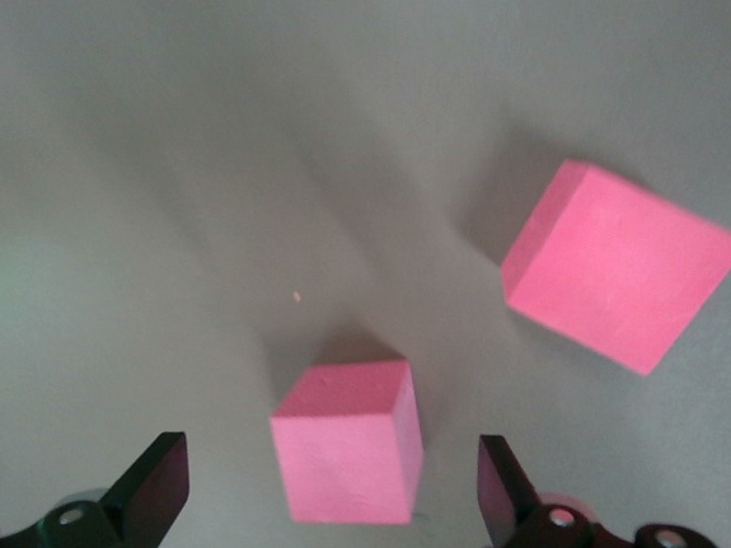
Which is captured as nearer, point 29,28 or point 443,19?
point 443,19

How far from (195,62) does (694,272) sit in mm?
247

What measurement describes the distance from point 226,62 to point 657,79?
20.3cm

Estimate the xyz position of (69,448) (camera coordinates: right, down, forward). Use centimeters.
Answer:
(-20.8, 12.2, 34.2)

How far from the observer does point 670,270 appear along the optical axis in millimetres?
178

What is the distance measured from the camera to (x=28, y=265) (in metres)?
0.309

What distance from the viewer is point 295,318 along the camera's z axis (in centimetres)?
28.0

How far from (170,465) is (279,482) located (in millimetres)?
192

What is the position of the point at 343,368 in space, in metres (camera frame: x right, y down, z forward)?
(-0.012, 0.052, 0.275)

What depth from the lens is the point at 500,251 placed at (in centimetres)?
24.7

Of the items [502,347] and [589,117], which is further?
[502,347]

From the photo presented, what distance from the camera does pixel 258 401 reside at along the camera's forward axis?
0.299m

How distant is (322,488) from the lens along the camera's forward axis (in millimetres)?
234

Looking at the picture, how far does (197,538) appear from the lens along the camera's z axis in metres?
0.339

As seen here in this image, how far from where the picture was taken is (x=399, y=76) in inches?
9.27

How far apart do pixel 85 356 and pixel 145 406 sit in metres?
0.051

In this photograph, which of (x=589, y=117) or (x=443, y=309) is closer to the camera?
(x=589, y=117)
